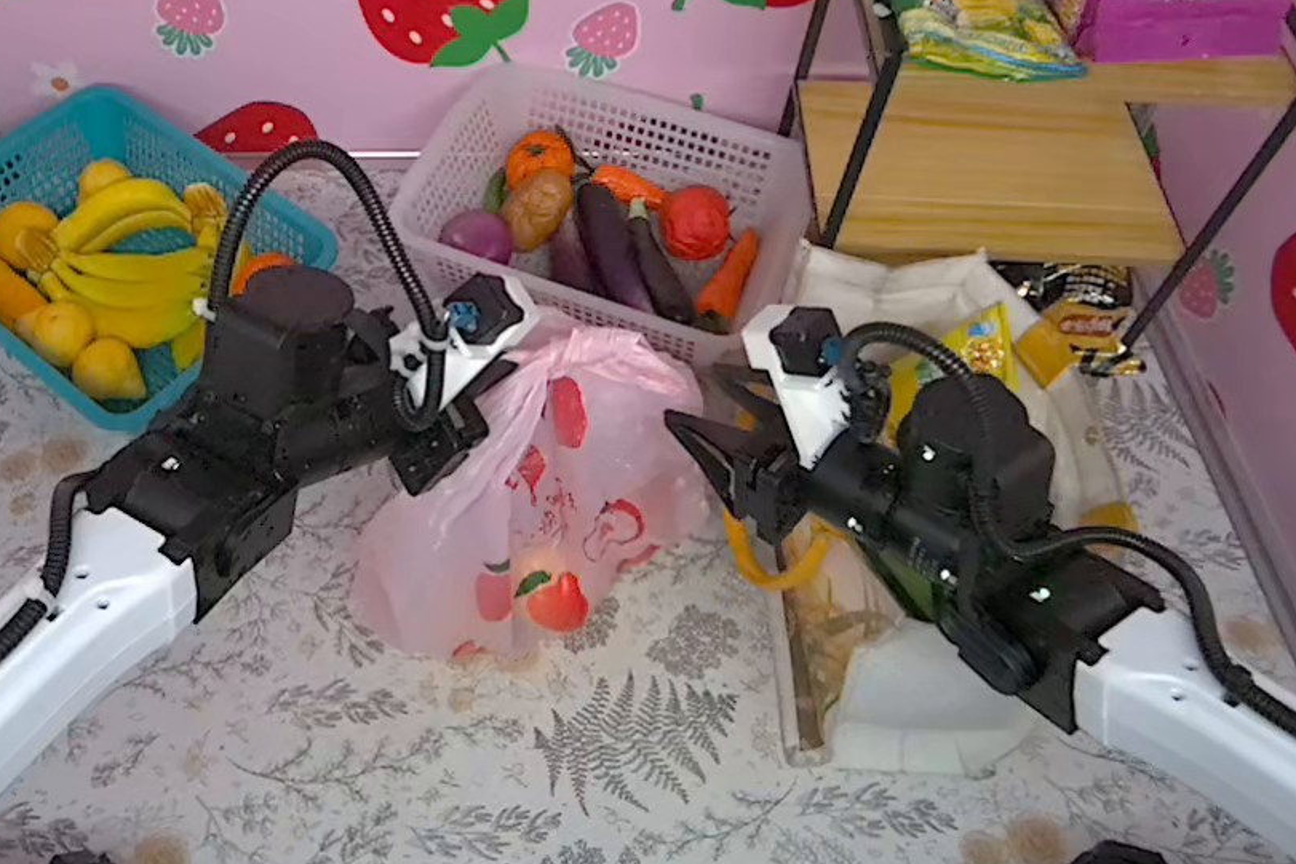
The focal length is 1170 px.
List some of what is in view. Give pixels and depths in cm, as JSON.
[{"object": "yellow lemon", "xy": [101, 366], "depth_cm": 103.1}, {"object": "green yellow snack bag", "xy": [972, 8], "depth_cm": 80.2}, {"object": "red bell pepper", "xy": [697, 221], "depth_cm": 109.2}, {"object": "purple eggplant", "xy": [609, 256], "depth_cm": 111.3}, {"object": "purple onion", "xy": [483, 232], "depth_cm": 111.6}, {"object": "black wire wooden shelf", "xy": [1136, 160], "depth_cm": 101.4}]
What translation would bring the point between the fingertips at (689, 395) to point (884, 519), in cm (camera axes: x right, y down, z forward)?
9.5, 6.1, -10.1
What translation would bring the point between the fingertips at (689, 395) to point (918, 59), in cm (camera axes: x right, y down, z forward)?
15.5, -22.4, 0.9
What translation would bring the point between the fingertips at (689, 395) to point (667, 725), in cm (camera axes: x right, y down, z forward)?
0.0, 25.7, 9.7
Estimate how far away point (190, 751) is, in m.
0.860
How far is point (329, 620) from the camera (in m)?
0.921
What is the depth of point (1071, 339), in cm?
98.5
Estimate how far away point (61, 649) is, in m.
0.489
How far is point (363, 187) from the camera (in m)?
0.608
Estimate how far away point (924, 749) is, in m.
0.845
